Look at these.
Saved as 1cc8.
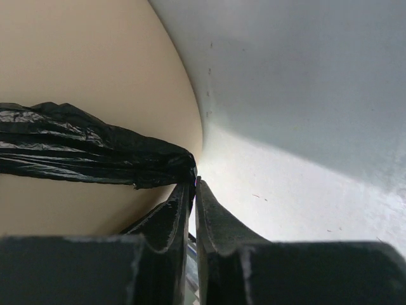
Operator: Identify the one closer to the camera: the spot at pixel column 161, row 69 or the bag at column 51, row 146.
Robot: the bag at column 51, row 146
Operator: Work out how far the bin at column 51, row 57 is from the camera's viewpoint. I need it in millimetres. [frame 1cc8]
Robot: 97 mm
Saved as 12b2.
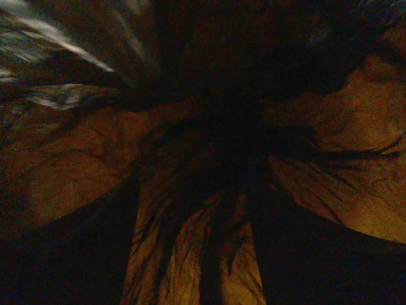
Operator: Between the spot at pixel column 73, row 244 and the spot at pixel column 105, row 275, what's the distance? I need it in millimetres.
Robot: 30 mm
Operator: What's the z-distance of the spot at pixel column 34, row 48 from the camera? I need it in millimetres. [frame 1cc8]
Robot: 93 mm
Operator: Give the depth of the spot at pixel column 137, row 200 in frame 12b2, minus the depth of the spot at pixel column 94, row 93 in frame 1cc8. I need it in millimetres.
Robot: 34 mm
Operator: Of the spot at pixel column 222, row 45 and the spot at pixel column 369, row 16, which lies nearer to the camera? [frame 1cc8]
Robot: the spot at pixel column 369, row 16
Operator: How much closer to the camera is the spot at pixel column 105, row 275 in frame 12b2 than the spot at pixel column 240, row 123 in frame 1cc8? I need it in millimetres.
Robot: 45 mm
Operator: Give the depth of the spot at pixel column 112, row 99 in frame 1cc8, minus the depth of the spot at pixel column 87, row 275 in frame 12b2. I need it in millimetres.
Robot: 37 mm
